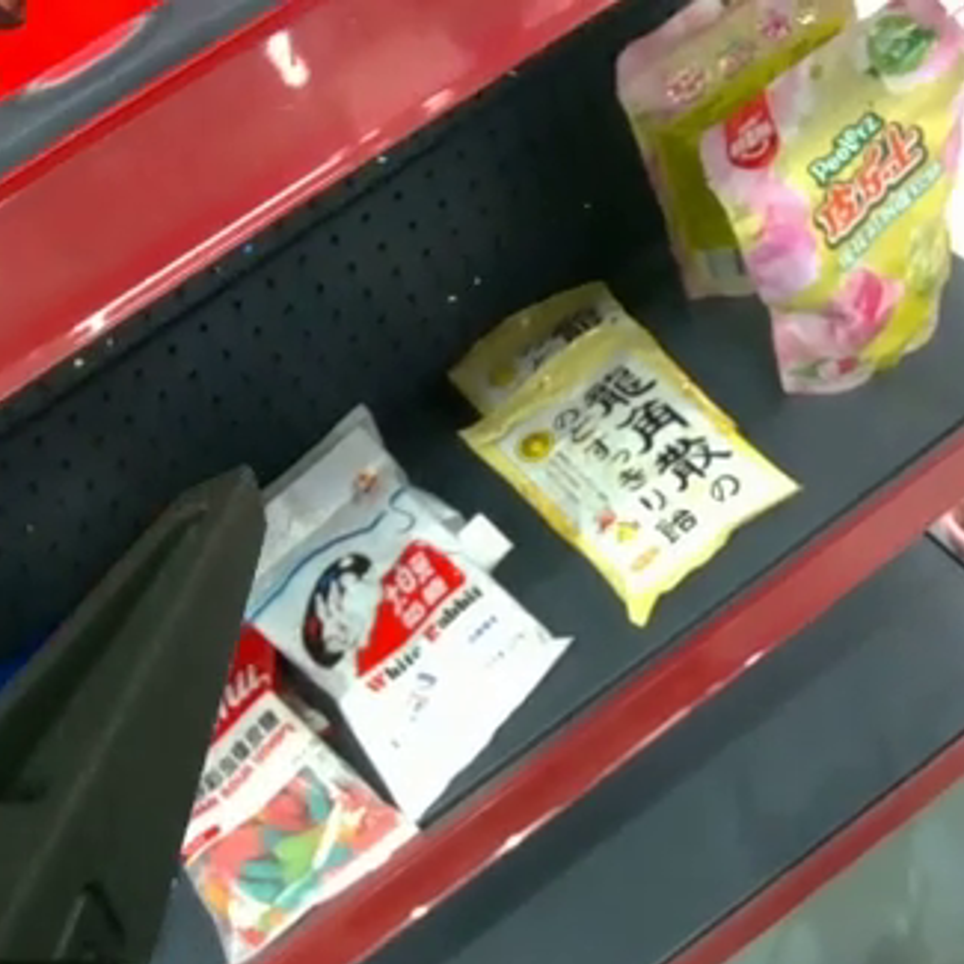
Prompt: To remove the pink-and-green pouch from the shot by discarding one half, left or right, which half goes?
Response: Right.

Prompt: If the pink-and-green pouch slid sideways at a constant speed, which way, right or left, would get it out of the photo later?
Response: Left.

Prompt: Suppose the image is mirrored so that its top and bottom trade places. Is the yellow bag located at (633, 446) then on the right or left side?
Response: Right.

